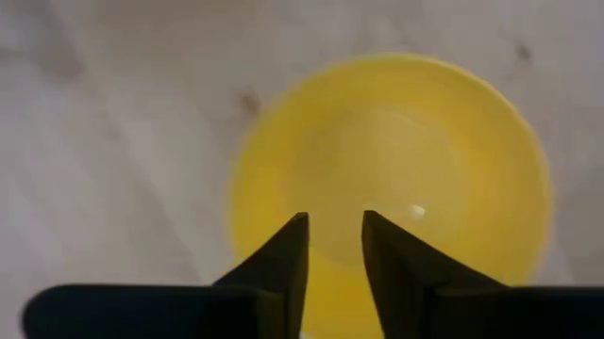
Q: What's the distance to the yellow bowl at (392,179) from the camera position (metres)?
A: The depth is 0.153m.
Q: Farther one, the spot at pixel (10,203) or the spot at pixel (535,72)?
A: Farther: the spot at pixel (10,203)
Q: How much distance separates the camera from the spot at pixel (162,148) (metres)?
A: Maybe 0.161m.
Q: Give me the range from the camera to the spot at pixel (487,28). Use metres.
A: Maybe 0.136m.
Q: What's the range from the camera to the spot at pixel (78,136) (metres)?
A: Roughly 0.164m from the viewpoint.
